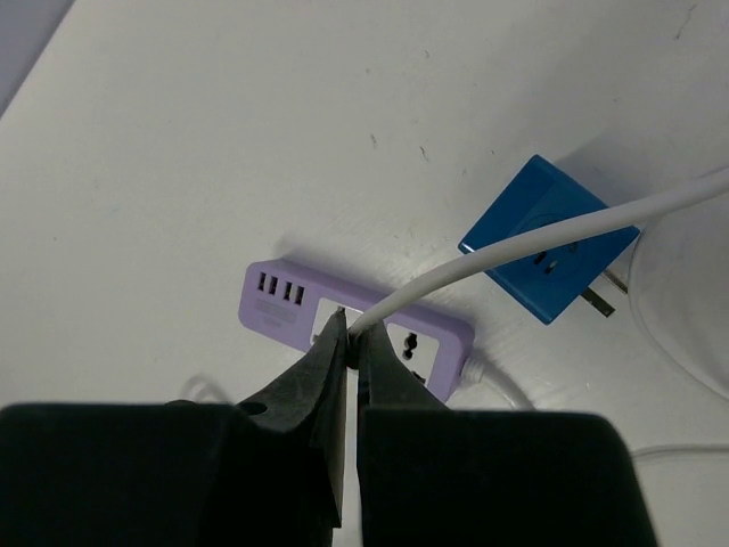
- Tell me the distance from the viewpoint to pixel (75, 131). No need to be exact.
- Roughly 16 in
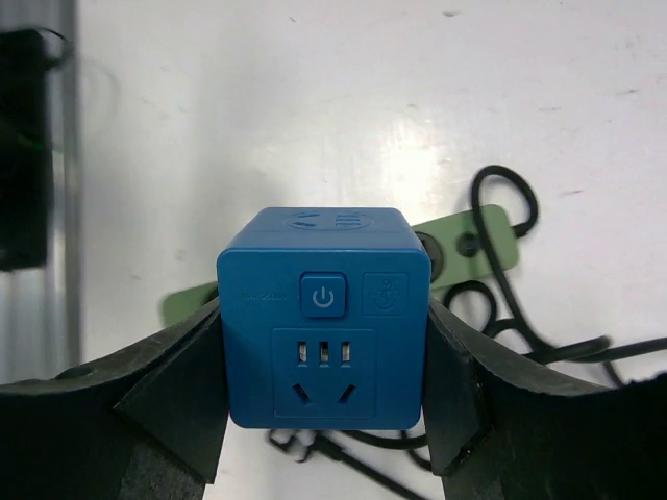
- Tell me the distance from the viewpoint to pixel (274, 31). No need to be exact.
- Roughly 13 in
